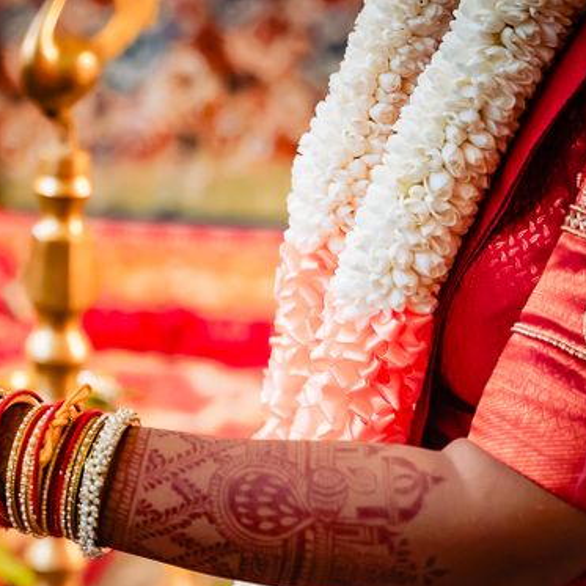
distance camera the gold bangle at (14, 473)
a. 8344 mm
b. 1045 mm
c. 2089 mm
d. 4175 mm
b
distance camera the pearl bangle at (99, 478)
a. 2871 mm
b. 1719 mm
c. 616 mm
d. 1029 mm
d
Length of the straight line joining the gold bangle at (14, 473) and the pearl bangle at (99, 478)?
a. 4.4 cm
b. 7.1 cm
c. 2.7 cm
a
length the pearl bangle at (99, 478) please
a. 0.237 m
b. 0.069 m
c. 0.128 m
b
